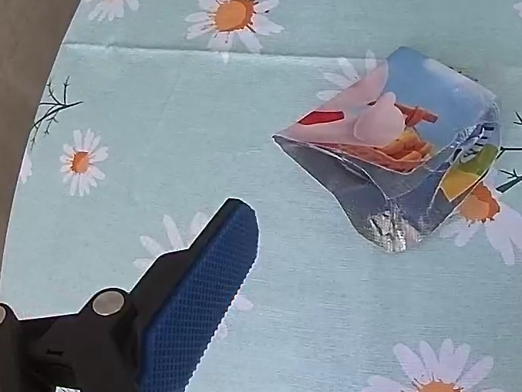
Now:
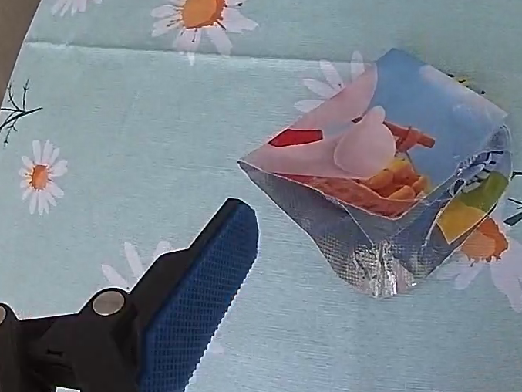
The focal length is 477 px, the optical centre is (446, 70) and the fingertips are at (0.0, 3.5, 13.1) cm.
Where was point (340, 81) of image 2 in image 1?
[356, 74]
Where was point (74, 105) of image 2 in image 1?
[114, 99]
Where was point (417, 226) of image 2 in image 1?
[423, 189]
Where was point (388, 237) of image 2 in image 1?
[399, 197]
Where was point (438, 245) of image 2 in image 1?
[441, 207]
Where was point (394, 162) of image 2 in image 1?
[404, 134]
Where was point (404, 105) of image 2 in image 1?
[411, 91]
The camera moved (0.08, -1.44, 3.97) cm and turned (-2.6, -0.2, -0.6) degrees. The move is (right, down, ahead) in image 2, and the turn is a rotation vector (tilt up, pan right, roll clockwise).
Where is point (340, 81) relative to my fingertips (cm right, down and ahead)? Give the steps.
Same point in image 1: (356, 74)
Lens distortion: small
With the camera's turn undone = (356, 74) rotated by (2.6, 0.2, 0.6) degrees = (358, 51)
Shift in y = 51 − 81 = -30 px
Pixels from centre = 51 − 70 = -19 px
Depth = (focal length × move down − pixels from centre × move ahead) / shift = (477 × (-1.44) − (-19) × 3.97) / (-30) = (-686.88 − (-75.43)) / (-30) = -611.45 / (-30) = 20.4 cm
Right of the camera = (x − centre x) × depth / focal length = (340 − 446) × 20.4 / 477 = -4.5 cm
Down from the camera = (y − centre y) × depth / focal length = (81 − 70) × 20.4 / 477 = 0.5 cm
From the fingertips = (right, down, depth) − fingertips = (-4.5, 0.5, 20.4) − (0.0, 3.5, 13.1) = (-4.5, -3.0, 7.3) cm
Between the fingers? no
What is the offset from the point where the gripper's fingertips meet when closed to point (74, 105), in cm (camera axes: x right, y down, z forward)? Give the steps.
Same point in image 1: (114, 99)
Lens distortion: too large to triangulate
Estimated depth ≈ 19.6 cm
Right of the camera ≈ -19.8 cm
Down from the camera ≈ 1.9 cm
From the fingertips = (right, down, depth) − fingertips = (-19.8, 1.9, 19.6) − (0.0, 3.5, 13.1) = (-19.8, -1.6, 6.5) cm
Between the fingers? no
